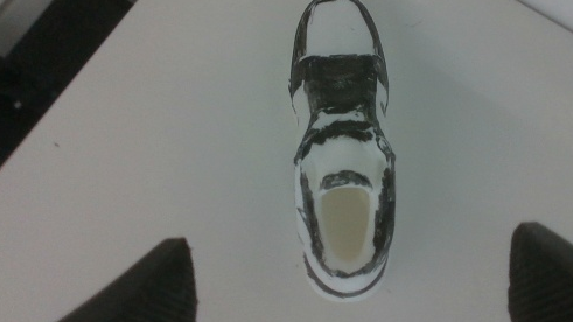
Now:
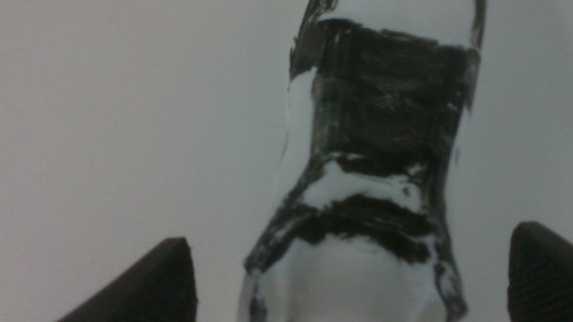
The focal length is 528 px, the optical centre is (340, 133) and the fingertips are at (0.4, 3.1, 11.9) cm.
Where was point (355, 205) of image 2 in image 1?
[335, 125]
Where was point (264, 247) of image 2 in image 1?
[300, 148]
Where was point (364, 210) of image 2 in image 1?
[340, 125]
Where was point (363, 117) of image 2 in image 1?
[330, 93]
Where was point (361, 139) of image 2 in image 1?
[331, 101]
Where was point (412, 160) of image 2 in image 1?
[357, 104]
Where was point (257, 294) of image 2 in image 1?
[302, 171]
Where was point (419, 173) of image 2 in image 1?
[361, 107]
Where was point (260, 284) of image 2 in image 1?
[302, 165]
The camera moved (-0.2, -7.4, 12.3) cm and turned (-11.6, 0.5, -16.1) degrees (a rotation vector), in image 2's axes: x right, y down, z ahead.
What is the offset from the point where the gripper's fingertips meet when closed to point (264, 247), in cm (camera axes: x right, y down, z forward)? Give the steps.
Same point in image 1: (300, 148)
Lens distortion: small
Corrected for the turn = (300, 148) rotated by (11.6, -0.5, 16.1) degrees = (307, 29)
Parallax in y = 29 - 247 = -218 px
Pixels from centre = 29 - 133 = -104 px
Depth = (focal length · move down - pixels from centre · move ahead) / parallax = (528 · (-7.4) - (-104) · 12.3) / (-218) = (-3907.2 - (-1279.2)) / (-218) = -2628 / (-218) = 12.1 cm
Right of the camera = (x - centre x) · depth / focal length = (264 - 340) · 12.1 / 528 = -1.7 cm
Down from the camera = (y - centre y) · depth / focal length = (247 - 133) · 12.1 / 528 = 2.6 cm
Offset = (right, down, depth) - fingertips = (-1.7, 2.6, 12.1) - (0.4, 3.1, 11.9) = (-2.1, -0.5, 0.2) cm
Between the fingers? maybe
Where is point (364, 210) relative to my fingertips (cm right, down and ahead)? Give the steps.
Same point in image 1: (340, 125)
Lens distortion: small
Corrected for the turn = (340, 125) rotated by (11.6, -0.5, 16.1) degrees = (353, 17)
Parallax in y = 17 - 210 = -193 px
Pixels from centre = 17 - 133 = -116 px
Depth = (focal length · move down - pixels from centre · move ahead) / parallax = (528 · (-7.4) - (-116) · 12.3) / (-193) = (-3907.2 - (-1426.8)) / (-193) = -2480.4 / (-193) = 12.9 cm
Right of the camera = (x - centre x) · depth / focal length = (364 - 340) · 12.9 / 528 = 0.6 cm
Down from the camera = (y - centre y) · depth / focal length = (210 - 133) · 12.9 / 528 = 1.9 cm
Offset = (right, down, depth) - fingertips = (0.6, 1.9, 12.9) - (0.4, 3.1, 11.9) = (0.2, -1.2, 1.0) cm
Between the fingers? maybe
